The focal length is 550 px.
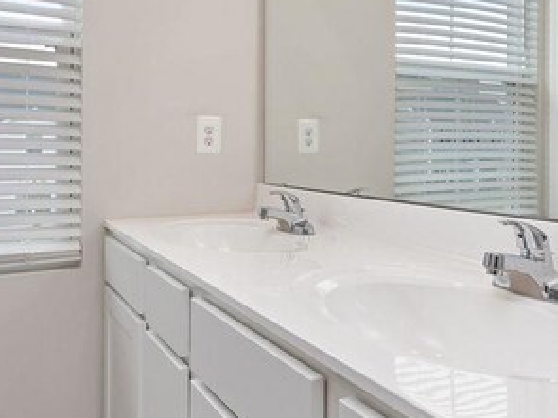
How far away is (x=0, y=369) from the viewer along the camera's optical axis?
5.12 ft

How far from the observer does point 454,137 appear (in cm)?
128

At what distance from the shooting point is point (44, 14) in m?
1.51

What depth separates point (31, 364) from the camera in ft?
5.24

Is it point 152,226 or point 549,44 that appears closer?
point 549,44

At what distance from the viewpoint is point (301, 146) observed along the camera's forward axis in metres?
1.77

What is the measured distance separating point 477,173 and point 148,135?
0.98m

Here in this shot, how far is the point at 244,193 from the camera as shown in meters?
1.90

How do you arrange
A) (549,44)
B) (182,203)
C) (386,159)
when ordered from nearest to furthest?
(549,44) → (386,159) → (182,203)

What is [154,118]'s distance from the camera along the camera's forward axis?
67.0 inches

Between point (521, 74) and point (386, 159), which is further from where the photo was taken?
point (386, 159)

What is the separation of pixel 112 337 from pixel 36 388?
0.88 ft

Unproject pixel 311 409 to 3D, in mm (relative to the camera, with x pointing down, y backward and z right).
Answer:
(241, -700, 37)

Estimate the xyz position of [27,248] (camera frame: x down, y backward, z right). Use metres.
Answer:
(0.11, -1.55, -0.72)

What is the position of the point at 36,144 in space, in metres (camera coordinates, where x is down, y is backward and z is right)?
(-0.19, -1.54, -0.69)

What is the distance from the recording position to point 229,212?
1.86 meters

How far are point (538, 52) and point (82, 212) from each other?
1258 millimetres

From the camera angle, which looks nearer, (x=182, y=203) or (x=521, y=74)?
(x=521, y=74)

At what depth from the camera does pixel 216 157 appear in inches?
71.8

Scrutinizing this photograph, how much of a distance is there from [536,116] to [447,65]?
290mm

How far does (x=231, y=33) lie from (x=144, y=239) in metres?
0.82

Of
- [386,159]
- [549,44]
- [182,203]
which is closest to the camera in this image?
[549,44]

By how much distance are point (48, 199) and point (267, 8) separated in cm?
95
